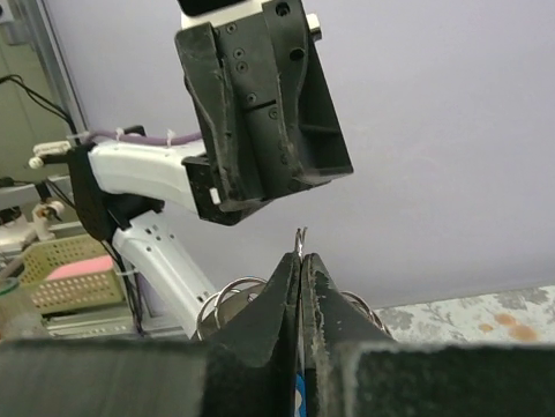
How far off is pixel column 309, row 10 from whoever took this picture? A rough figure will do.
About 68 cm
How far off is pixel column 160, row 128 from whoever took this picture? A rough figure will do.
About 76 cm
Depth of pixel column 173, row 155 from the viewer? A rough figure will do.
About 42 cm
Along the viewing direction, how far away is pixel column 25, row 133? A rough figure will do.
About 232 cm
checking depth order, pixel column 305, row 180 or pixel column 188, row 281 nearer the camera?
Pixel column 305, row 180
